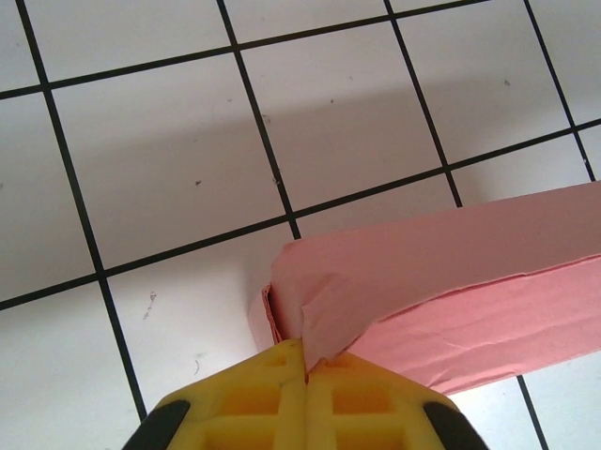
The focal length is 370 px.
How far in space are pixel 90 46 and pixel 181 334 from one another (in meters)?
0.157

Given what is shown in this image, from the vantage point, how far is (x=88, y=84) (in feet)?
0.626

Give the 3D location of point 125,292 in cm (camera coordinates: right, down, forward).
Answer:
(-8.6, 3.3, 18.3)

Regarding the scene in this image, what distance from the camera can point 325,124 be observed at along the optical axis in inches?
8.34

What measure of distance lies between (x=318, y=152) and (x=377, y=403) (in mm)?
158

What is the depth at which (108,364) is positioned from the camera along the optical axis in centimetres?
17.8

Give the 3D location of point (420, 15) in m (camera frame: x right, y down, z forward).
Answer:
(0.076, -0.133, 0.232)

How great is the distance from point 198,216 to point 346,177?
0.275 ft

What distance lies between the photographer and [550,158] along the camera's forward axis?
0.777ft

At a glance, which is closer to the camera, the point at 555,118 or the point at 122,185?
the point at 122,185

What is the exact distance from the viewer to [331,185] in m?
0.208

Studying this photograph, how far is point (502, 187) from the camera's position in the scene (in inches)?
8.99

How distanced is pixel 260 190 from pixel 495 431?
190 millimetres

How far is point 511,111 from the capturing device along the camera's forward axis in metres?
0.236

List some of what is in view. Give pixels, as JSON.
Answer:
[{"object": "paper box", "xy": [451, 281]}]

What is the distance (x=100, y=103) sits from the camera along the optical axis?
0.626 ft

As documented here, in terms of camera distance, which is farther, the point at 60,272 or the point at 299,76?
the point at 299,76

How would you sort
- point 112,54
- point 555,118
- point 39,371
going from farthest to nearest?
point 555,118
point 112,54
point 39,371
